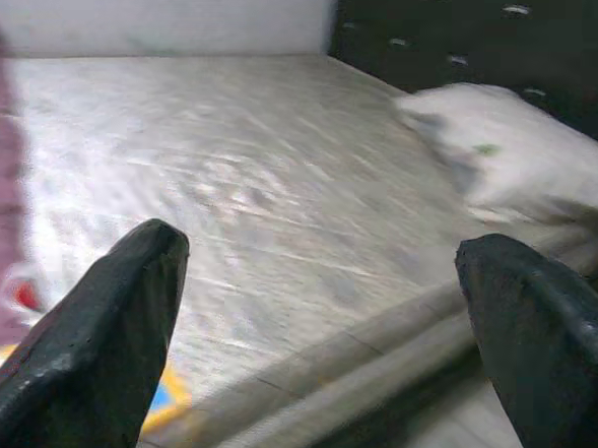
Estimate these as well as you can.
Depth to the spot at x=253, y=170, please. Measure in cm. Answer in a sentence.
That's 90.0 cm.
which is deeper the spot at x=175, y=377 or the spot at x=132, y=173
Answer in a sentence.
The farther one is the spot at x=132, y=173.
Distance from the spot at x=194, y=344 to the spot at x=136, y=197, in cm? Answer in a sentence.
That's roughly 35.6 cm.
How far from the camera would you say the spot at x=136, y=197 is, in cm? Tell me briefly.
75.6 cm from the camera.
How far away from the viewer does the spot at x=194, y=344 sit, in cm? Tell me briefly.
51.4 cm, roughly.
